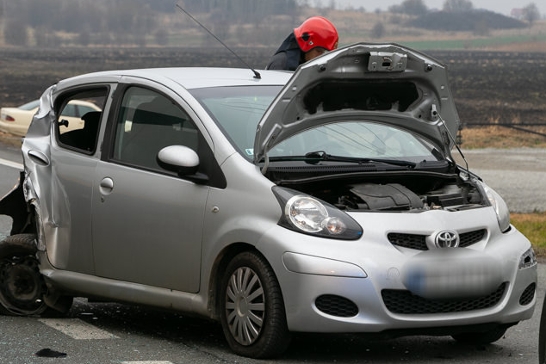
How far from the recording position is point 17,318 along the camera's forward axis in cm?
1563

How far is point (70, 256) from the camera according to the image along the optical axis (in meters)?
15.3

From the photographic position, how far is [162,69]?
16292mm

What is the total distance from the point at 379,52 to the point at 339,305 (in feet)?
6.14

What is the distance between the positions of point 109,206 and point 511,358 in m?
2.74

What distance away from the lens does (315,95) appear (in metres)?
13.9

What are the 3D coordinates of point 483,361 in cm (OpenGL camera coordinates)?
(119, -102, -1349)

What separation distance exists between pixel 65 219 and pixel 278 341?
2.85 meters

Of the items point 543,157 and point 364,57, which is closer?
point 364,57

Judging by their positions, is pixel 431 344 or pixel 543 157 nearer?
pixel 431 344

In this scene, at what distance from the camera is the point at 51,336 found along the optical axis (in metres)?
14.5

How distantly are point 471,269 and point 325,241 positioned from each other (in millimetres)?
848

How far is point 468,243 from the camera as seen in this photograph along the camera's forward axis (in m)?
13.3

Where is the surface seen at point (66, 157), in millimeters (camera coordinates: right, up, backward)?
(-1353, 164, -15639)

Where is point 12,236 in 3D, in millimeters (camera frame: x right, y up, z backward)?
(-1744, -363, -15952)

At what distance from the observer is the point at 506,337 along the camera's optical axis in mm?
15023

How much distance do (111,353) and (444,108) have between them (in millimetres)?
2759

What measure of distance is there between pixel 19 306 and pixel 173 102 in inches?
82.6

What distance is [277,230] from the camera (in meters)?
12.9

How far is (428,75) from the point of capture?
14359mm
